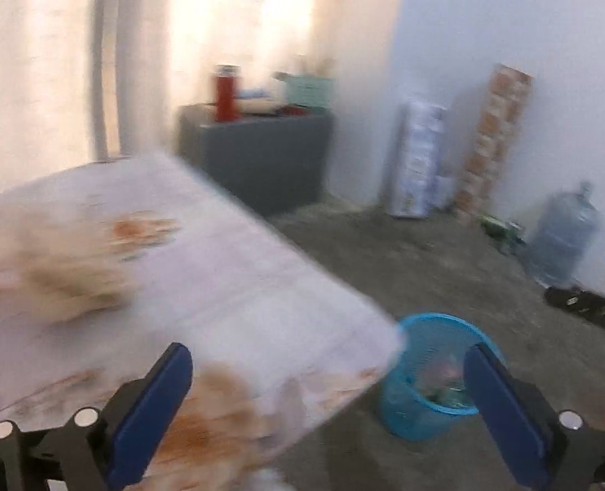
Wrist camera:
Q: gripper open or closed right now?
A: The gripper is open.
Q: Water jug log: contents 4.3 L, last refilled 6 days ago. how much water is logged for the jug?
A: 4.3 L
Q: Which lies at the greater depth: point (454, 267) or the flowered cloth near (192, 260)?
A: point (454, 267)
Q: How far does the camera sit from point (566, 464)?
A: ~42 millimeters
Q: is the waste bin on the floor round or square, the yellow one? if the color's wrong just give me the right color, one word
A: Blue
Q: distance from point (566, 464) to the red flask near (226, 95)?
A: ~1155 millimeters
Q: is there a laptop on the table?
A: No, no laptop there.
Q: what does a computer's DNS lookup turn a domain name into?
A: An IP address
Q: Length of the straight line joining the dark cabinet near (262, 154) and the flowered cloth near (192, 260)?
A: ~885 millimeters
